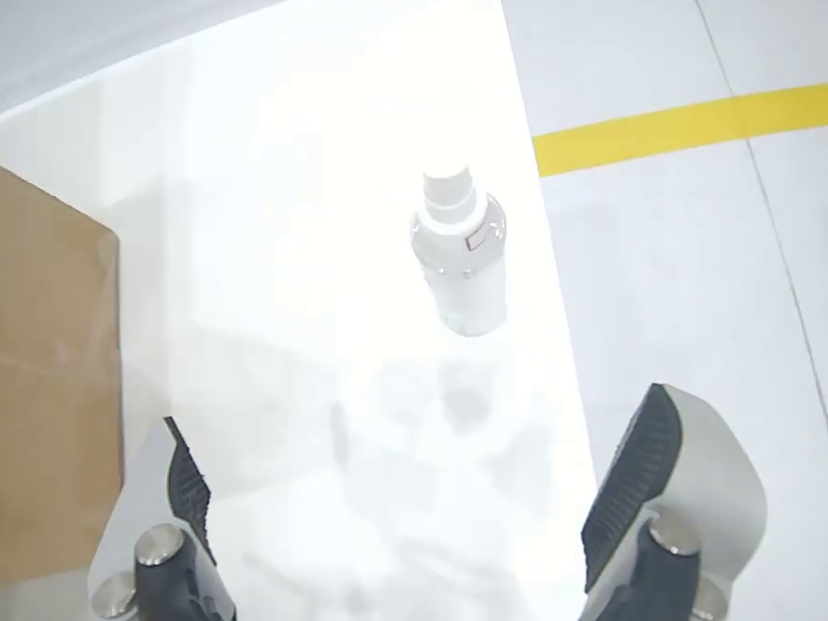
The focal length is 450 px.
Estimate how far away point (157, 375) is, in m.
0.304
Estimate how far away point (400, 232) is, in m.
0.287
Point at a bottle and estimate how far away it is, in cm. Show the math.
Pixel: (458, 248)
Opposite edges: (413, 250), (505, 249)
Size in pixels = √((505 - 413)² + (250 - 249)²) = 92 px
Real size ≈ 3.7 cm
Depth = focal length × real size / size in pixels = 450 × 3.7 / 92 = 18.1 cm
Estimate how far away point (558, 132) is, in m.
0.915
